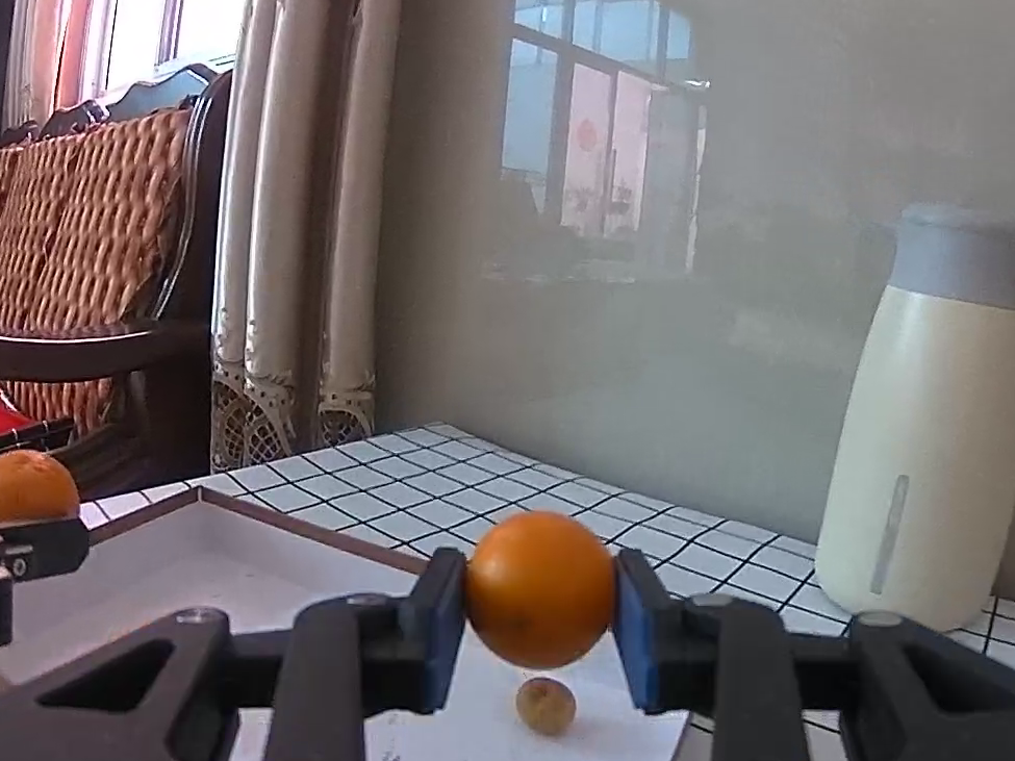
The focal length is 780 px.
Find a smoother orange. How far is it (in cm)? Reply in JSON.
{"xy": [540, 589], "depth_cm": 13.0}
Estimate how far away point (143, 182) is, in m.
0.931
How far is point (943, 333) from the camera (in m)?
0.422
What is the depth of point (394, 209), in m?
0.853
